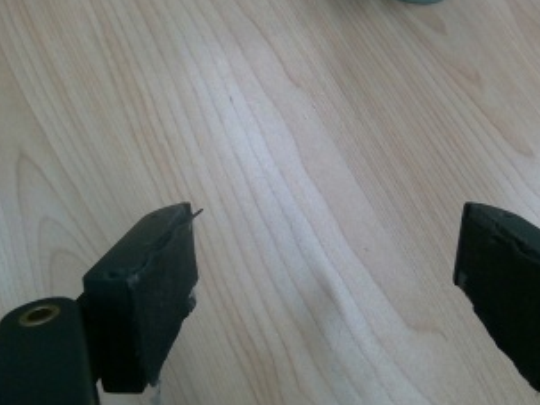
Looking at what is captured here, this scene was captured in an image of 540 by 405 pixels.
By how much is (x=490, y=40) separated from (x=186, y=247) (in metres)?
0.222

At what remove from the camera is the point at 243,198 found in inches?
6.96

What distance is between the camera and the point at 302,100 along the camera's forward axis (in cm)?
19.4

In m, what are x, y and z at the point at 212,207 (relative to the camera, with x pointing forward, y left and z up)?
(0.174, 0.025, -0.002)

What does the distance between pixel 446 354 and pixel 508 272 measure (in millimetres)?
107

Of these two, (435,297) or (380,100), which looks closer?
(435,297)

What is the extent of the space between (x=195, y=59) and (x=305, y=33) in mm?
60

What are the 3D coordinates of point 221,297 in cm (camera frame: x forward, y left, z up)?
(16.4, 2.0, -4.0)

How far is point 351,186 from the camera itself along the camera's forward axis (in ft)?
0.601

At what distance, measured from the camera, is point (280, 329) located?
0.532ft

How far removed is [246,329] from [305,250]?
4.2 cm

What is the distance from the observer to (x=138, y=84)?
0.189m

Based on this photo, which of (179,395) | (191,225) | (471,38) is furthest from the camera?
(471,38)

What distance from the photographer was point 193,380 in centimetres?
15.4

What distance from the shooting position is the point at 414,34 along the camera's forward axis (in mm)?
213

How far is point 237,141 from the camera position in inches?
7.27

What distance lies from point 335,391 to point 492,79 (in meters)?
0.185

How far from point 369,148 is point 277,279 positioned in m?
0.079

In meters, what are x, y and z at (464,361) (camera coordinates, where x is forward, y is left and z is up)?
(0.164, -0.086, -0.070)

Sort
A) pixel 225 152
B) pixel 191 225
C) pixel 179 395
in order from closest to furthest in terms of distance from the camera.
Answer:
pixel 191 225 → pixel 179 395 → pixel 225 152

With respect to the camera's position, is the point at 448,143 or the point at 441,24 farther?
the point at 441,24

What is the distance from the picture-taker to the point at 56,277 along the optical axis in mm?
161

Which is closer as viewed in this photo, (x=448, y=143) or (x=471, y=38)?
(x=448, y=143)
